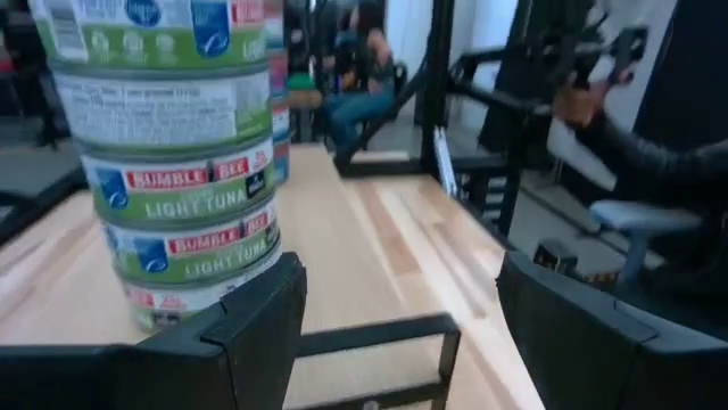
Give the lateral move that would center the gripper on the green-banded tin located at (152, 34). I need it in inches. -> 3.5 in to the left.
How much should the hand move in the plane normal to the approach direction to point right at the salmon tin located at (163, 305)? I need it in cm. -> 11.1 cm to the left / 5.1 cm down.
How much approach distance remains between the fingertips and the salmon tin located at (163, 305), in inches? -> 2.2 in.
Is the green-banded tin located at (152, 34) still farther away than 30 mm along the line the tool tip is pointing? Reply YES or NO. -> YES.
